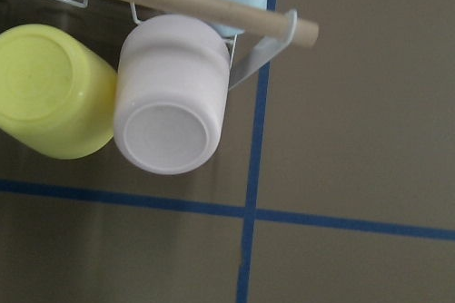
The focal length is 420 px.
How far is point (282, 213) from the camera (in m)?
0.376
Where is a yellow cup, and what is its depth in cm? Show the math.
Location: (45, 89)
Edges: (18, 139), (81, 44)
Apparent size = √((81 - 18)² + (139 - 44)²) = 114 px
Real size ≈ 5.7 cm
Distance from the camera = focal length · real size / apparent size = 420 · 5.7 / 114 = 21.0 cm
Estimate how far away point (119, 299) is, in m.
0.348
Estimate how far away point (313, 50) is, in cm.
40.3
